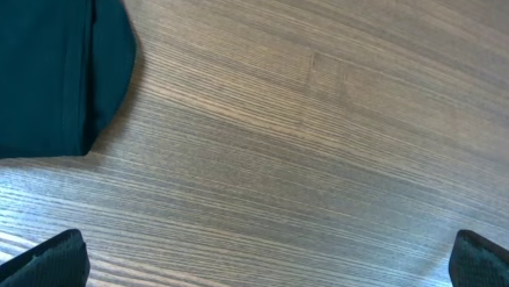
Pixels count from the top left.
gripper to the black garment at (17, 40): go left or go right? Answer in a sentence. For the black garment, it's left.
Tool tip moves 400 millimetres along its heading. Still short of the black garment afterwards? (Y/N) N.
